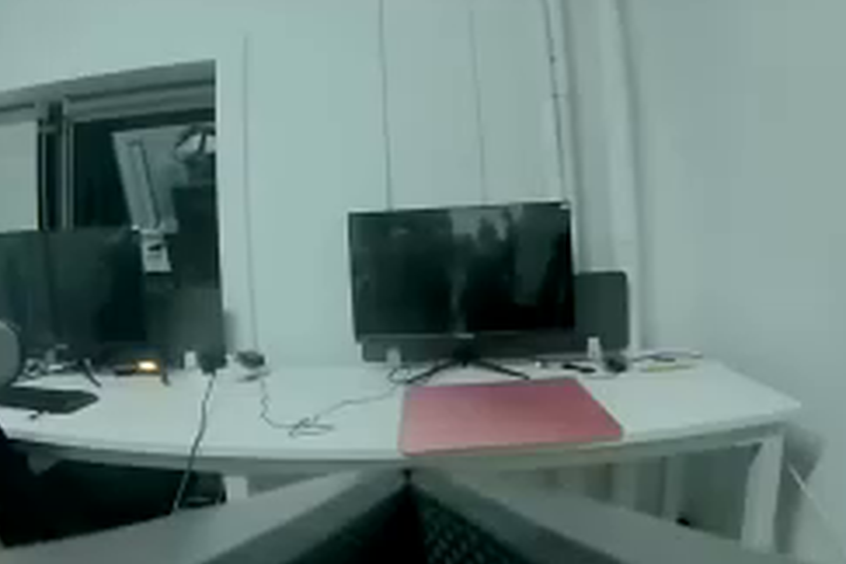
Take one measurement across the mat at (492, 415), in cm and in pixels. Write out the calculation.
Real span ≈ 44.9 cm
Edges: (400, 421), (602, 409)
Span in pixels = √((602 − 400)² + (421 − 409)²) = 202 px
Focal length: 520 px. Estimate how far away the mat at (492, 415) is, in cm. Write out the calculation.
Depth = focal length × real span ÷ span in pixels = 520 × 44.9 ÷ 202 = 115.6 cm
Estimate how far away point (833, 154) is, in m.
0.99
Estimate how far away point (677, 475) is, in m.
1.60
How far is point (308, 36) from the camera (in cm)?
171.4
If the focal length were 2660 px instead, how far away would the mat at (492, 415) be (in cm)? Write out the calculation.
Depth = focal length × real span ÷ span in pixels = 2660 × 44.9 ÷ 202 = 591.3 cm
